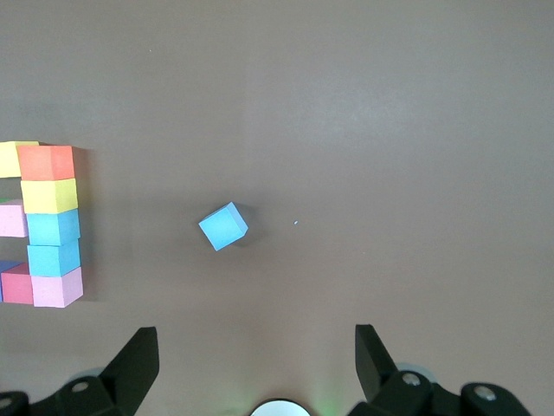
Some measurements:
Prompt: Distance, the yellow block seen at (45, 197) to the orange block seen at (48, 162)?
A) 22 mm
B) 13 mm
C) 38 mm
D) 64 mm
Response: D) 64 mm

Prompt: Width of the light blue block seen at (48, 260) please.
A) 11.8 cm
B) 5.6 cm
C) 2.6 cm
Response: B) 5.6 cm

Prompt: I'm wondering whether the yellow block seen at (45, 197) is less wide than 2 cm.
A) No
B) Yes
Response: A) No

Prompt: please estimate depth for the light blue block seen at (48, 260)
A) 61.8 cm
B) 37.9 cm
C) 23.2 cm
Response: A) 61.8 cm

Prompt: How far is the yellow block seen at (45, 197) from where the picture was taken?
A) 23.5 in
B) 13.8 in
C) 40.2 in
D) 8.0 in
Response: A) 23.5 in

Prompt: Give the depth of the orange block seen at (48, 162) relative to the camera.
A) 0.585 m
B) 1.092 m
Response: A) 0.585 m

